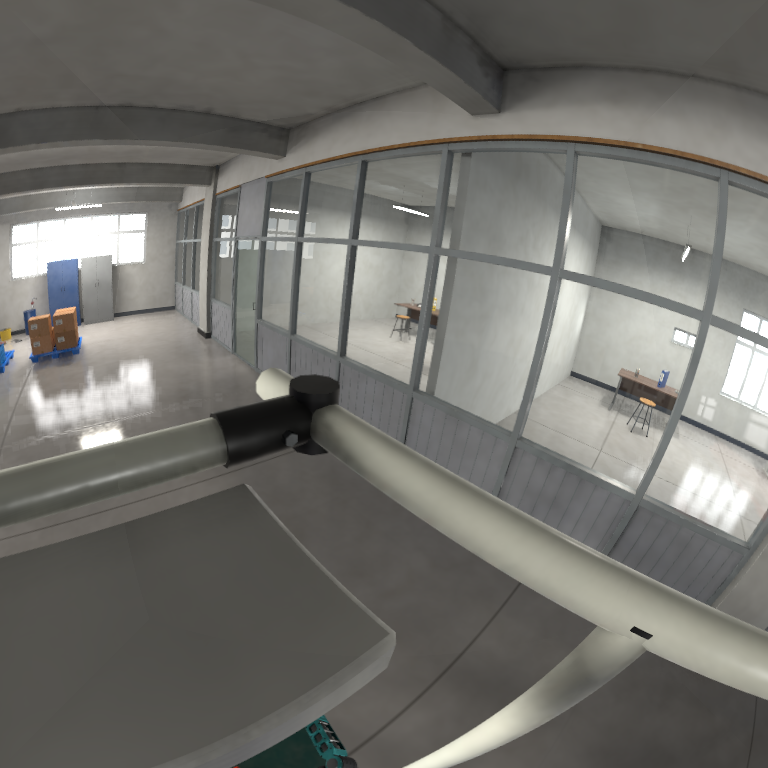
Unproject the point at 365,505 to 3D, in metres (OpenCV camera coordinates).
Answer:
(-0.155, 1.016, 2.781)

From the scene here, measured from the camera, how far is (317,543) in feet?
7.577

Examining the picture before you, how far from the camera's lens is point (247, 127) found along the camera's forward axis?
3.203 metres

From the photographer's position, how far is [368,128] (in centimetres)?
273.2

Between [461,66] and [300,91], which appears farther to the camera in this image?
[300,91]

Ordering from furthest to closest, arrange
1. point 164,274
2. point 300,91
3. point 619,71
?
point 164,274 > point 300,91 > point 619,71

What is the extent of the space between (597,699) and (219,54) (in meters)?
5.110

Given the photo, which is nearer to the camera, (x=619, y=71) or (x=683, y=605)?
(x=683, y=605)

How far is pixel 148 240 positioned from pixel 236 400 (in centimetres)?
718.1

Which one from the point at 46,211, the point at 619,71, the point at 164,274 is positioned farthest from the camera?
the point at 164,274

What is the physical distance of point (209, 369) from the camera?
5.068 m

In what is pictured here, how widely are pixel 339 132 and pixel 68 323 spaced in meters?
5.941

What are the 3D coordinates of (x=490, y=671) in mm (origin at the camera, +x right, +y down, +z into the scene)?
(609, 1644, 1441)

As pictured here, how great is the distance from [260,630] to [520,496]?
269.9 centimetres

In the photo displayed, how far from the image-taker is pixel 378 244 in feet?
9.733

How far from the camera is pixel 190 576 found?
0.112m

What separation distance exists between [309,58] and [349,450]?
3136 mm

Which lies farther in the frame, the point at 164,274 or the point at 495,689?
the point at 164,274

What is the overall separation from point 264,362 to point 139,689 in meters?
5.228

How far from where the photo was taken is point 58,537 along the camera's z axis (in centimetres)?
161.9

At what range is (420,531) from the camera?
2.558 meters

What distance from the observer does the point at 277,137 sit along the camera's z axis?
3529 millimetres

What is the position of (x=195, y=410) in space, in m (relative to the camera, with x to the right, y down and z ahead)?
(-2.307, 0.324, 3.816)
